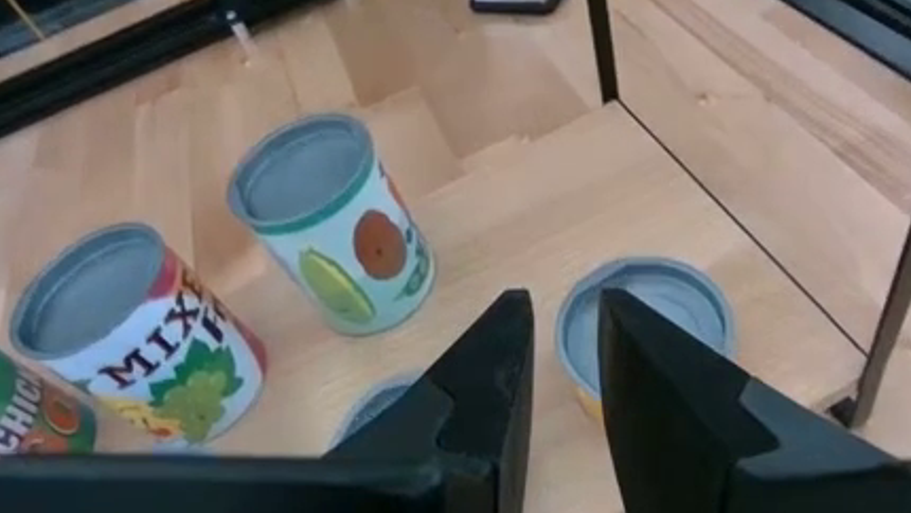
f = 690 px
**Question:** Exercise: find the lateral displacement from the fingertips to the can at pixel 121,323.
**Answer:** left: 0.150 metres

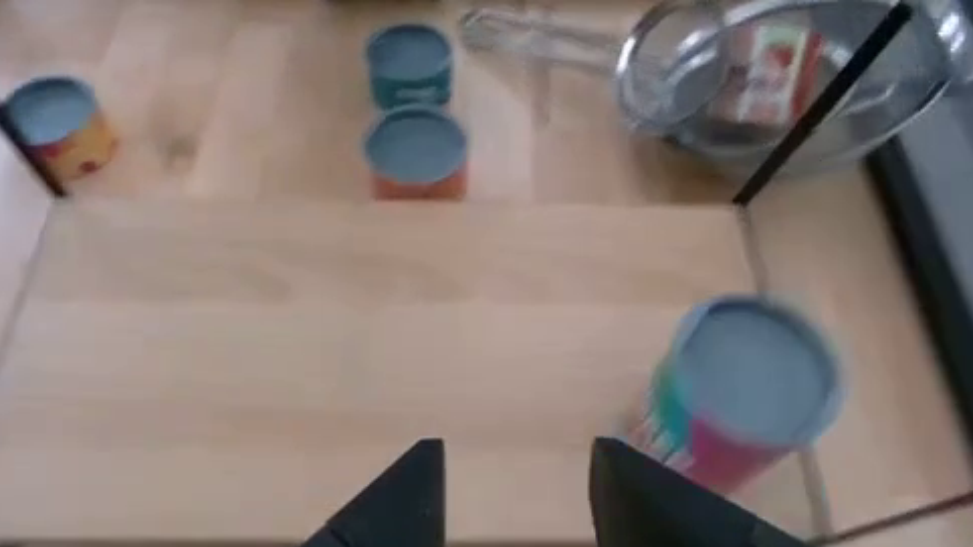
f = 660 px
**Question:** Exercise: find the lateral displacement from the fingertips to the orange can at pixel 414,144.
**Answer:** left: 0.042 metres

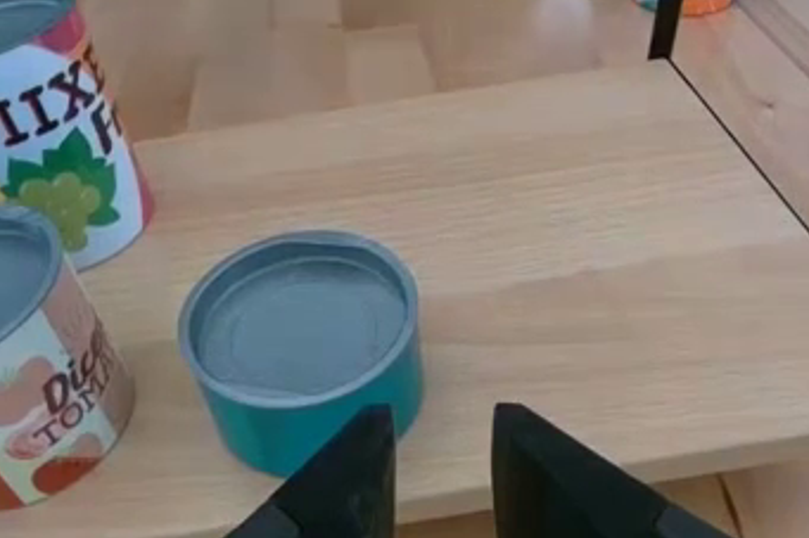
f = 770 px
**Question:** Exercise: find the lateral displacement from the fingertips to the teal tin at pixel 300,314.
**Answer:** left: 0.029 metres

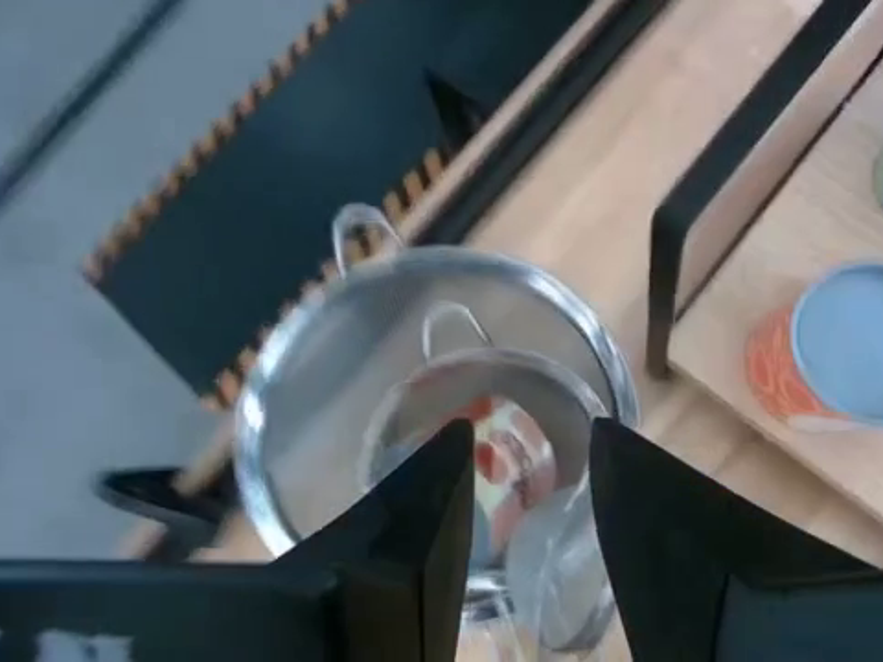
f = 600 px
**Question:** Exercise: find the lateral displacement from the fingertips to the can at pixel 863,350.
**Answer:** right: 0.135 metres

